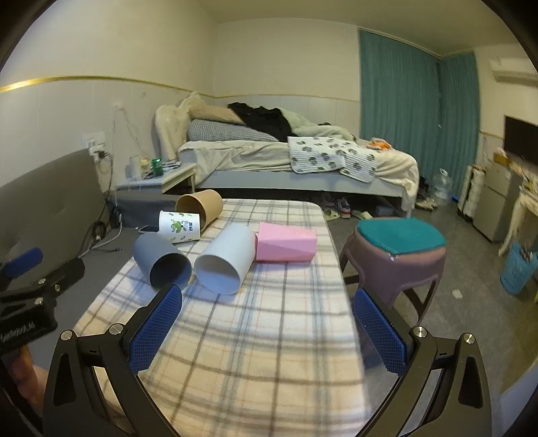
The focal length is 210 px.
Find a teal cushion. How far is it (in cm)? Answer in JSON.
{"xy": [399, 248], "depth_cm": 45.7}
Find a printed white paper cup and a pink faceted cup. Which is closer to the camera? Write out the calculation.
Printed white paper cup: at (179, 227), depth ≈ 37.7 cm
Pink faceted cup: at (286, 247), depth ≈ 32.8 cm
Comparison: 32.8 < 37.7
Closer to the camera: pink faceted cup
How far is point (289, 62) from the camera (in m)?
2.236
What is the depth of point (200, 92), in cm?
203.2
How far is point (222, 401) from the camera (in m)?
0.146
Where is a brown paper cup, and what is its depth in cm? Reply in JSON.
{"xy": [199, 205], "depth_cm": 44.5}
